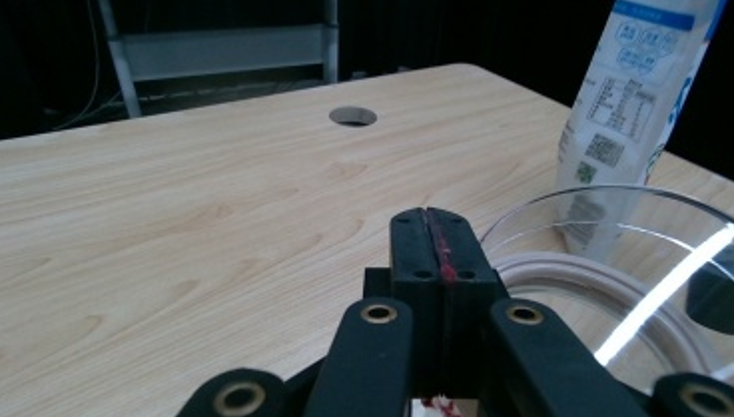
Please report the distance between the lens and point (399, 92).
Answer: 51.6 cm.
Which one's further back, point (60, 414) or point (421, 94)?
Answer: Point (421, 94).
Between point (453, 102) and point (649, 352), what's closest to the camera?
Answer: Point (649, 352).
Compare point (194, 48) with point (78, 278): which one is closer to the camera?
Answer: Point (78, 278).
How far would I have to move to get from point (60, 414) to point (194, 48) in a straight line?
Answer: 154.1 cm.
